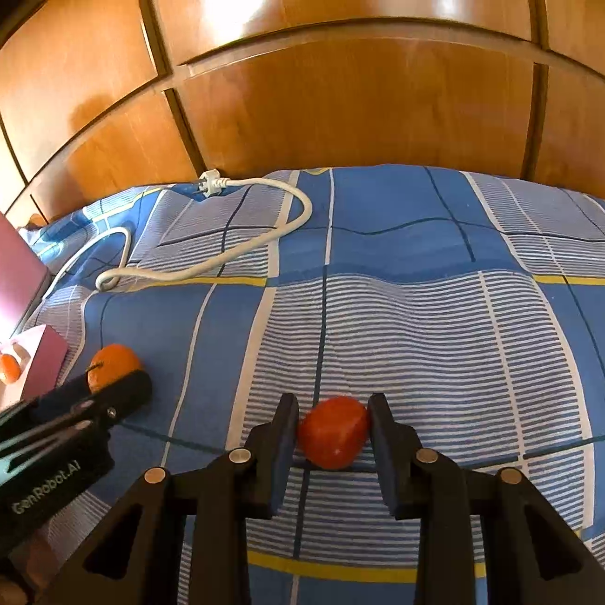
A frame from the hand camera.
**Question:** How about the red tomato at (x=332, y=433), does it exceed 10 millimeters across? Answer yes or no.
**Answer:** yes

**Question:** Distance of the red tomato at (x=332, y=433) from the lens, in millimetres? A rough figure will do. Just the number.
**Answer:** 102

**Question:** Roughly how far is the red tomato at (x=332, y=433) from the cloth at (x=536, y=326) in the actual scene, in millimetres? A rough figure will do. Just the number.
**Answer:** 122

